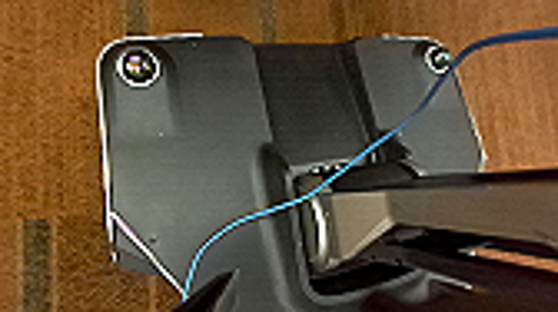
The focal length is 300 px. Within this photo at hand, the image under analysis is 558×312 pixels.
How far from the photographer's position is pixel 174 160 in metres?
0.398

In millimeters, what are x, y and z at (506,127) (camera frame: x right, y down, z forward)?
(790, -99, 1044)

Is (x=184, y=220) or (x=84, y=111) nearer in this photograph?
(x=184, y=220)

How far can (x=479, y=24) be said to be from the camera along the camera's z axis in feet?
3.425

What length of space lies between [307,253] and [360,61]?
0.343 m

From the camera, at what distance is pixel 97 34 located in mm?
661

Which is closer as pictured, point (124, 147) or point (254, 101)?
point (124, 147)

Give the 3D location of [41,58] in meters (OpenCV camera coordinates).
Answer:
(-0.493, -0.204, 0.624)

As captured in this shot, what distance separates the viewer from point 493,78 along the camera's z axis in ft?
3.432

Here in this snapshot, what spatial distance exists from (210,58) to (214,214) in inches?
9.04

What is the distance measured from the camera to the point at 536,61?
1.121 metres

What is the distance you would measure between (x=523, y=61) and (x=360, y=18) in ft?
2.251

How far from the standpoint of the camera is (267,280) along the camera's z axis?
0.380 m

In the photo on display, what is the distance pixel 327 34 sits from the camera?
85.1 centimetres

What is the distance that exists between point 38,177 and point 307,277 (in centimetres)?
57.5

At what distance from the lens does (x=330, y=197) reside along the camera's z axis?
0.377 m

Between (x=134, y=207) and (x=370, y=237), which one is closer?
(x=370, y=237)

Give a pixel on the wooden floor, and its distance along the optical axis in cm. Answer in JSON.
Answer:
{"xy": [51, 167], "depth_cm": 61.2}
